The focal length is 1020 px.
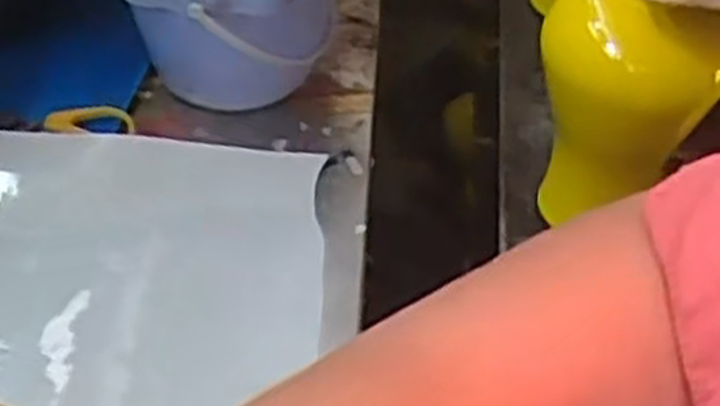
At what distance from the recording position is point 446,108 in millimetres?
1180

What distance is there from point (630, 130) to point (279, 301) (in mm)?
222

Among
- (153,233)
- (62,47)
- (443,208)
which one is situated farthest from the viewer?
(443,208)

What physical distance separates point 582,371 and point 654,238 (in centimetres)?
6.7

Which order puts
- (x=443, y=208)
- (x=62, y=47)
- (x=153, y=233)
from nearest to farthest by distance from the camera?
1. (x=153, y=233)
2. (x=62, y=47)
3. (x=443, y=208)

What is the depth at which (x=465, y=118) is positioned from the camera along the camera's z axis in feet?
4.006

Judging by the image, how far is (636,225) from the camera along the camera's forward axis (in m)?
0.357

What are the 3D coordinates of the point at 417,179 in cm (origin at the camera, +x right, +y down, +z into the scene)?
(5.8, -2.6, 110.7)

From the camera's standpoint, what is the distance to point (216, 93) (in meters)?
0.642

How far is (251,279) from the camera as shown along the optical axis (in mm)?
562

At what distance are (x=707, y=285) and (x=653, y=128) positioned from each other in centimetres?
29.2

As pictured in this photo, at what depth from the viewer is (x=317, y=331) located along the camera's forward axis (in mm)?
549

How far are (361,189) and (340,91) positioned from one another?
0.304ft

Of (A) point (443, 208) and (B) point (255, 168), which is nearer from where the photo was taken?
(B) point (255, 168)

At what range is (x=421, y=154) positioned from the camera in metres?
1.188

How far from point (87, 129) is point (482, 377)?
15.42 inches

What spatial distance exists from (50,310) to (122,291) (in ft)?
0.128

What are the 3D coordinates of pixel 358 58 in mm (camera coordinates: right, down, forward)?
(-2, -99, 696)

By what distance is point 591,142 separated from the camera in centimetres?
60.8

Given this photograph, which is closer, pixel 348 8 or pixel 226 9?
pixel 226 9

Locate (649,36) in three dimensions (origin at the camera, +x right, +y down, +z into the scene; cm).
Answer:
(15.2, -8.9, 56.0)

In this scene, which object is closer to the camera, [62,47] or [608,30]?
[608,30]

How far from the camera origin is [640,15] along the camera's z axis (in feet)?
1.828
